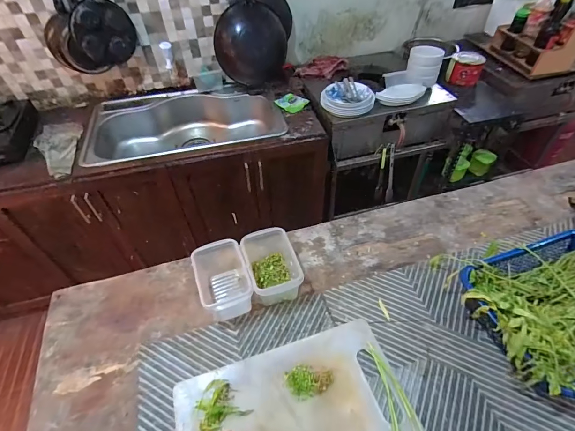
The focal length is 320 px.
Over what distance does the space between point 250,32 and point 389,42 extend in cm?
79.5

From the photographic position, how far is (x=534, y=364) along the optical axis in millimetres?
520

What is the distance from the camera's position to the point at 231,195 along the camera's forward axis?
4.804ft

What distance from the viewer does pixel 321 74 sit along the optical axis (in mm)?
1624

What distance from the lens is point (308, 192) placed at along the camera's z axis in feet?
5.057

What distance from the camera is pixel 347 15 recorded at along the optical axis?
1.628 m

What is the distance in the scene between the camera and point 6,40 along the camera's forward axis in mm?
1379

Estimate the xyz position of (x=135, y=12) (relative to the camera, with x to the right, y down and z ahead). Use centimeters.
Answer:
(-64.9, -86.4, 138.3)

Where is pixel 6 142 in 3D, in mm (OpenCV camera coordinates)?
(-1108, -289, 1278)

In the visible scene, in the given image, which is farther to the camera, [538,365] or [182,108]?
[182,108]

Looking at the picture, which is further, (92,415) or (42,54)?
(42,54)

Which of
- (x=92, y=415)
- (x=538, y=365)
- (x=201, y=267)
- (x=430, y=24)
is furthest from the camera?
(x=430, y=24)

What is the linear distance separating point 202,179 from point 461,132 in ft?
3.920

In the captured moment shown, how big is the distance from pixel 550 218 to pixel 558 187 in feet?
0.571

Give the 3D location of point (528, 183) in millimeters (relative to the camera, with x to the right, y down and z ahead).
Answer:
(714, -94, 961)

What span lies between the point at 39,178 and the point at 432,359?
159.7cm

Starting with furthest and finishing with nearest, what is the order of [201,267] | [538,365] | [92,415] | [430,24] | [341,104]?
[430,24]
[341,104]
[201,267]
[92,415]
[538,365]

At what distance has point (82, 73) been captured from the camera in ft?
4.823

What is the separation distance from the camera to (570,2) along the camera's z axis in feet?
4.330

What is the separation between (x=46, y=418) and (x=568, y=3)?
84.37 inches

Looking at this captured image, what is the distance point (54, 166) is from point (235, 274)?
0.982m

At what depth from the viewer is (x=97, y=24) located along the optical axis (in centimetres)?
131.4

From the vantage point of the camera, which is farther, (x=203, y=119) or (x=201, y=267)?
(x=203, y=119)
